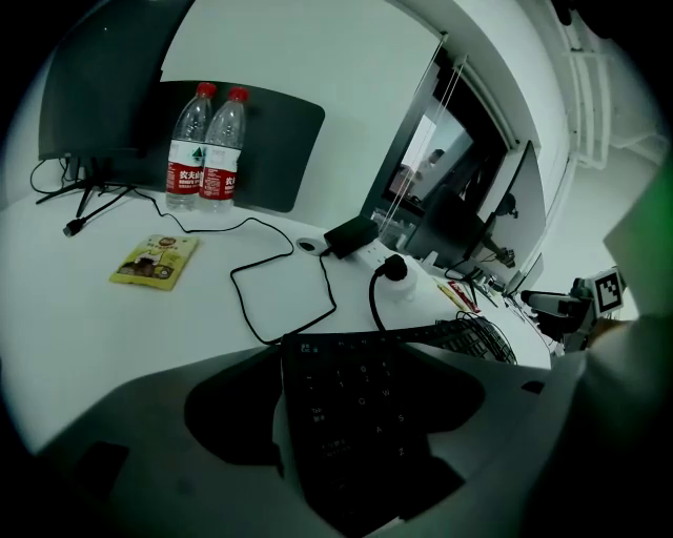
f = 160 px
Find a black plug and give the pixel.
(394, 268)
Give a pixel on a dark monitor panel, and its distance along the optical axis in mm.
(284, 131), 236 millimetres
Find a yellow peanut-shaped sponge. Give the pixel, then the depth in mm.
This photo doesn't show any yellow peanut-shaped sponge.
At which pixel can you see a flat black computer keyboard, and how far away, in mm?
(359, 415), 75 millimetres
